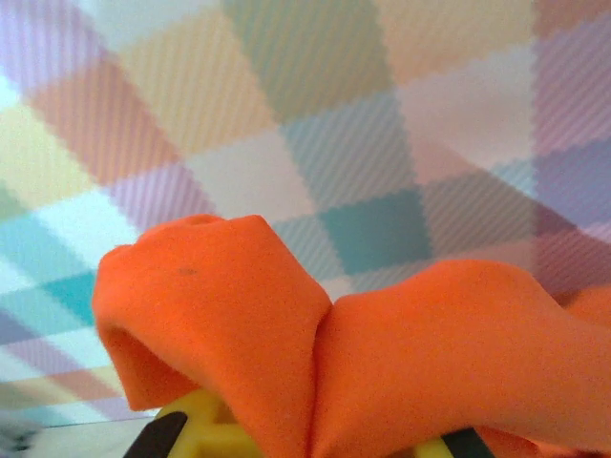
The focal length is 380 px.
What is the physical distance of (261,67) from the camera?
0.258m

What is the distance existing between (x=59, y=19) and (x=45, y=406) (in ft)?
2.269

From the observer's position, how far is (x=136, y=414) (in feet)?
2.170

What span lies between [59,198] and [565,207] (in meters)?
0.452

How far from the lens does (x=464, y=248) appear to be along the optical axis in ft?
1.152

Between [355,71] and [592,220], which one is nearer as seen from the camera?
[355,71]

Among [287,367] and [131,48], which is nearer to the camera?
[287,367]

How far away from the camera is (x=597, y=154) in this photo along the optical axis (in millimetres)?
280

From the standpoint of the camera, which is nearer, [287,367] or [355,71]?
[287,367]

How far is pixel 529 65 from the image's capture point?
0.244 meters

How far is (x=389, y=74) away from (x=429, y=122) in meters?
0.047

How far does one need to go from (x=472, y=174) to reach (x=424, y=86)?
8.6cm

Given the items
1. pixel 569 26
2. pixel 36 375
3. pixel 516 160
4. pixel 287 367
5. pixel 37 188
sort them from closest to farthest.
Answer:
1. pixel 287 367
2. pixel 569 26
3. pixel 516 160
4. pixel 37 188
5. pixel 36 375

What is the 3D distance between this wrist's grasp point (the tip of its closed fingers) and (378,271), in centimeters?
29.6

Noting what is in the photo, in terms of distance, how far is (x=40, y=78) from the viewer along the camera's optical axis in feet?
0.903

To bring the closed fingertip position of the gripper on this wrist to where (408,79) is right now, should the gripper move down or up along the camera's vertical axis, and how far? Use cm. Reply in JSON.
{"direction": "up", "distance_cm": 13.8}

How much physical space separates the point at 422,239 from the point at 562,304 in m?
0.184

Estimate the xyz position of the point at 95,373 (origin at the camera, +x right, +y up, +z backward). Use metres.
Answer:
(-0.316, -0.221, -0.572)

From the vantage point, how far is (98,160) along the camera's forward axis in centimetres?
31.9

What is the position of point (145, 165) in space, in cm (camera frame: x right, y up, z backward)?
(-13.2, 5.5, -31.8)

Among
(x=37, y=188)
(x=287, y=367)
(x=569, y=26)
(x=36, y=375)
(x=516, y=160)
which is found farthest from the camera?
(x=36, y=375)

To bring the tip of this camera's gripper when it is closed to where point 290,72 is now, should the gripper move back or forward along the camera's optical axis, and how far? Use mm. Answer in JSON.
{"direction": "forward", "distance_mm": 166}

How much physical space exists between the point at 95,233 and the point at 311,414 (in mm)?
373

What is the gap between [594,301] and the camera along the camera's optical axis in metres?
0.378

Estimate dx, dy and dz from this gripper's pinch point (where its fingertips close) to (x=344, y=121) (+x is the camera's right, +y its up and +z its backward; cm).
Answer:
(3.1, 11.6, -18.6)

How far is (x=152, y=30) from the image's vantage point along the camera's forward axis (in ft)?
0.813

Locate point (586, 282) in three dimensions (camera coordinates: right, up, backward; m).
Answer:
(0.284, -0.052, -0.369)
